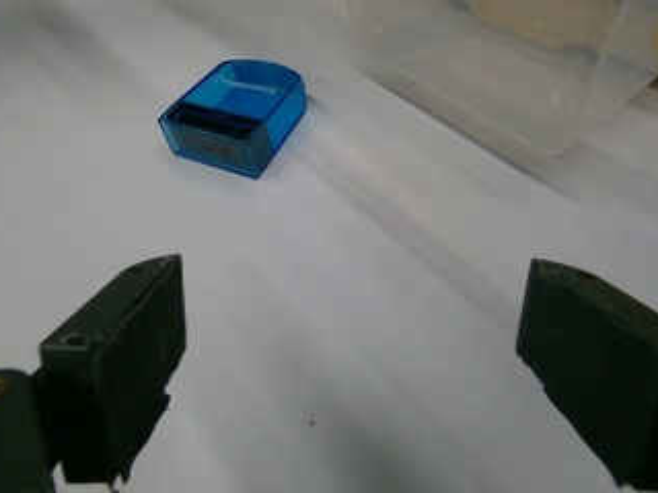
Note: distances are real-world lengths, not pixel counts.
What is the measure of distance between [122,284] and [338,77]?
0.196 metres

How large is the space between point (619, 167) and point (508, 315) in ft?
0.283

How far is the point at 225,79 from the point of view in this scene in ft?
0.724

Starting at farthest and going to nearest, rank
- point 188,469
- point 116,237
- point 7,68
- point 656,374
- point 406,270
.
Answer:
1. point 7,68
2. point 116,237
3. point 406,270
4. point 188,469
5. point 656,374

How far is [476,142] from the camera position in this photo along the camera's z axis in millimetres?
202

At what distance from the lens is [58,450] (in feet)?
0.200

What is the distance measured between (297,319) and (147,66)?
20.3cm

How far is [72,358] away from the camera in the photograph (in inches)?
2.27

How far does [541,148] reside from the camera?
19.4 centimetres

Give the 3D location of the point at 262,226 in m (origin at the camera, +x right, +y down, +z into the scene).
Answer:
(-0.028, -0.008, 0.186)

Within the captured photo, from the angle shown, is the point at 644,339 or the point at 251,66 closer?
the point at 644,339

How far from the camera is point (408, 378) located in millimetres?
144

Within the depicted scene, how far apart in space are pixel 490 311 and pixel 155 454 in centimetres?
11.9

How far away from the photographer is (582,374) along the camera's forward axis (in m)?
0.080

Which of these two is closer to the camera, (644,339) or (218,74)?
(644,339)

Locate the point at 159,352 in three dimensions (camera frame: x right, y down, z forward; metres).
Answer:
(-0.029, 0.018, 0.076)

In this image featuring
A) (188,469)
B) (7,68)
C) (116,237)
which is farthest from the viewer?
(7,68)

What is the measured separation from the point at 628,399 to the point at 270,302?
4.57 inches

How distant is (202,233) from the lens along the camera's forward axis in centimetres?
18.7

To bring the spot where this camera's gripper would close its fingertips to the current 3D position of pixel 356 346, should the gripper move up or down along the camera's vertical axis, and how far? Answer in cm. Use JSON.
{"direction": "down", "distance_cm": 2.7}

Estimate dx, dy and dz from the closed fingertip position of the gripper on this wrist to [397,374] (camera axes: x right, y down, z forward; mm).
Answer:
(19, 35, 32)

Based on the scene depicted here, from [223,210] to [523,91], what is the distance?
0.154m

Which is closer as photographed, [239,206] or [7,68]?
[239,206]

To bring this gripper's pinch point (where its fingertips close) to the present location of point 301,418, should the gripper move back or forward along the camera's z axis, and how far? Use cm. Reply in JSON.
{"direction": "forward", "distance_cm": 2.7}

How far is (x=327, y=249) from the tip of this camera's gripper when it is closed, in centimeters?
6.4

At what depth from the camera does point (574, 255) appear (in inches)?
6.46

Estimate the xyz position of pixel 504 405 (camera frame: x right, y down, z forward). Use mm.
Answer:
(53, 48, 137)
